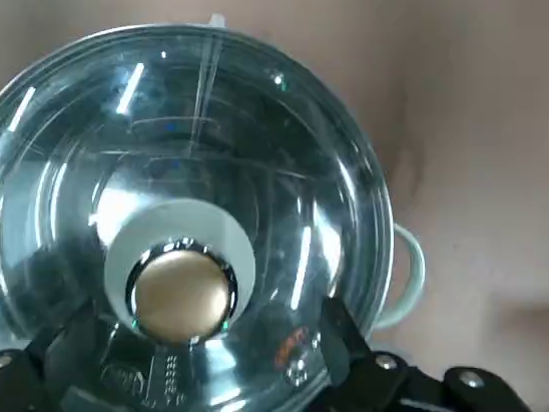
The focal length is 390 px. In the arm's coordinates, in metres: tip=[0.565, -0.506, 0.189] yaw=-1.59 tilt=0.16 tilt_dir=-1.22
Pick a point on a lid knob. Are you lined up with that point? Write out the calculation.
Lid knob: at (181, 290)
Going straight down, the gripper lands at: (209, 301)
Offset right in the image ≈ -0.011 m
Offset up in the image ≈ 0.005 m
Image right, in the arm's axes = (cos(yaw), sin(yaw)) = (cos(-1.59), sin(-1.59)) = (-0.019, -1.000)
Image up, in the arm's axes = (-sin(yaw), cos(yaw)) = (1.000, -0.019)
Move = offset right × image right + offset up × image up = -0.011 × (-0.019, -1.000) + 0.005 × (1.000, -0.019) = (0.005, 0.011) m
New position = tip + move = (0.565, -0.506) + (0.005, 0.011) = (0.570, -0.495) m
Length of the move = √(0.005² + 0.011²) = 0.012 m
Lined up (within 0.02 m)? 0.012 < 0.02, so yes
